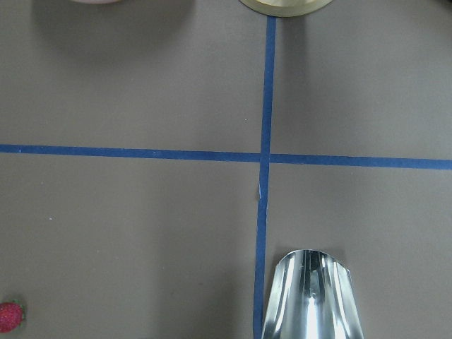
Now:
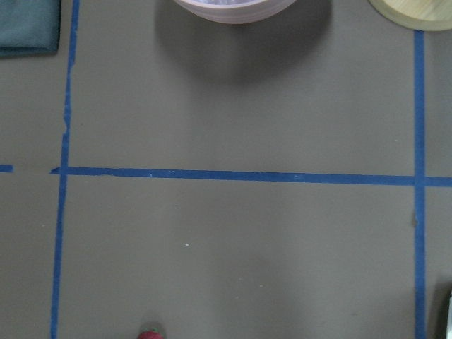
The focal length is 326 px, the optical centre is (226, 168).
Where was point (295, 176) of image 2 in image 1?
[153, 153]
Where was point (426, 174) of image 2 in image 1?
[271, 152]
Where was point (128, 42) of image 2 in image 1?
[5, 21]
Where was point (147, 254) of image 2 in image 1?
[13, 227]
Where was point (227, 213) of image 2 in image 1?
[89, 188]
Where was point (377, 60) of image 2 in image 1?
[232, 43]
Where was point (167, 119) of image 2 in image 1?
[38, 95]
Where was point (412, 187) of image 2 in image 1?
[258, 163]
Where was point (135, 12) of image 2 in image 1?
out of view
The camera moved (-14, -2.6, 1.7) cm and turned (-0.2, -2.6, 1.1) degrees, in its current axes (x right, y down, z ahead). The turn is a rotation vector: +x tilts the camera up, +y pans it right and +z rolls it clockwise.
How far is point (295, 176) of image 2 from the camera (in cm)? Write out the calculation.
In image 1: (153, 153)
Lens distortion: small
Corrected for the turn = (153, 153) rotated by (0.2, 2.6, -1.1) degrees = (168, 153)
Shift in x = 168 - 295 = -127 px
Pixels from centre = 168 - 226 = -58 px
Depth = (focal length × move right - pixels from centre × move ahead) / shift = (326 × (-14) - (-58) × 1.7) / (-127) = (-4564 - (-98.6)) / (-127) = -4465.4 / (-127) = 35.2 cm
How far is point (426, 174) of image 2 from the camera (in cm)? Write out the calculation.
In image 1: (271, 152)
Lens distortion: small
Corrected for the turn = (271, 152) rotated by (0.2, 2.6, -1.1) degrees = (286, 150)
Shift in x = 286 - 426 = -140 px
Pixels from centre = 286 - 226 = 60 px
Depth = (focal length × move right - pixels from centre × move ahead) / shift = (326 × (-14) - 60 × 1.7) / (-140) = (-4564 - 102) / (-140) = -4666 / (-140) = 33.3 cm
